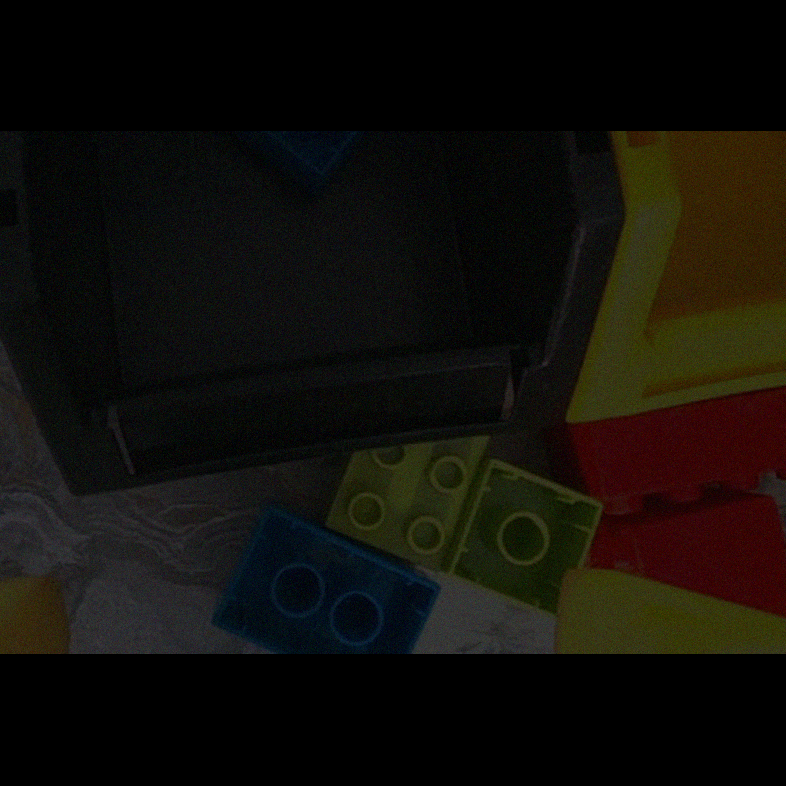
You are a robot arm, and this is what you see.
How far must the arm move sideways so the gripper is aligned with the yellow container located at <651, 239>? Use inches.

right: 2.6

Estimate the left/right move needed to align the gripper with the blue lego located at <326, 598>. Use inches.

right: 0.2

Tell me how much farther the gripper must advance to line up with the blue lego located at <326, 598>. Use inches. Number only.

3.2

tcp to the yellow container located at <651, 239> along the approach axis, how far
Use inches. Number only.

3.1

